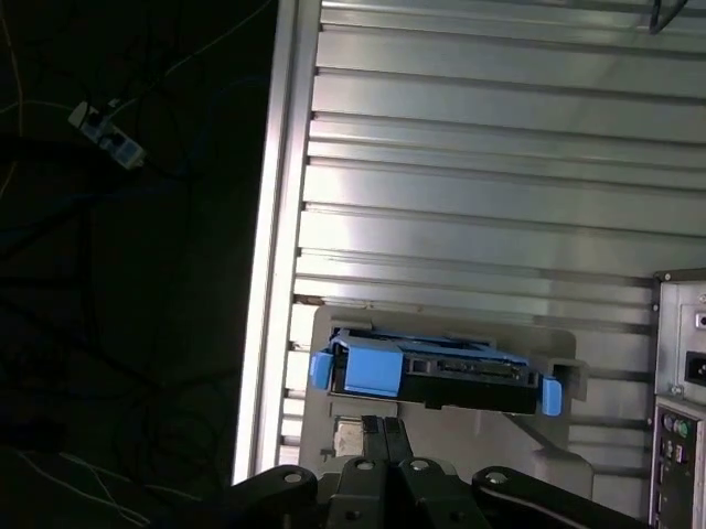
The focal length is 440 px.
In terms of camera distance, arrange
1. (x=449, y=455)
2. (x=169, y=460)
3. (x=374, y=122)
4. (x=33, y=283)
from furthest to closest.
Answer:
1. (x=169, y=460)
2. (x=33, y=283)
3. (x=374, y=122)
4. (x=449, y=455)

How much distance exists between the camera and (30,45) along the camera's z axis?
48.51 inches

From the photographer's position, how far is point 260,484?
4.02 inches

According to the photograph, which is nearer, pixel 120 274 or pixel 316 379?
pixel 316 379

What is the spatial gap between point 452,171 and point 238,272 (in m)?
0.935

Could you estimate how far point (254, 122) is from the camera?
4.057 ft

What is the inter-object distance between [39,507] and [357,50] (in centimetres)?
147.7

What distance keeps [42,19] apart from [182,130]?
516mm

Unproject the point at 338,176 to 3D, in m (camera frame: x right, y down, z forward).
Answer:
(-0.013, -0.080, 0.375)

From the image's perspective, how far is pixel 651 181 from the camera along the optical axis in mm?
370

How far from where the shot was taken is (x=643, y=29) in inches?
14.84

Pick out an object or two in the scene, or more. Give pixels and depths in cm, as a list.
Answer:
- disk (459, 369): 21.2 cm
- pale grey holder (441, 331): 36.3 cm

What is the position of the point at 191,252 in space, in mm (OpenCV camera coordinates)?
(-451, -49, 1216)

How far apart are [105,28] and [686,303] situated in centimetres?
151.3

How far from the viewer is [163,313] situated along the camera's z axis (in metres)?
1.208

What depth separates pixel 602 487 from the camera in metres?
0.358

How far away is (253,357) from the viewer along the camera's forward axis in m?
0.368

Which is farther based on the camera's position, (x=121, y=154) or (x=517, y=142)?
(x=121, y=154)
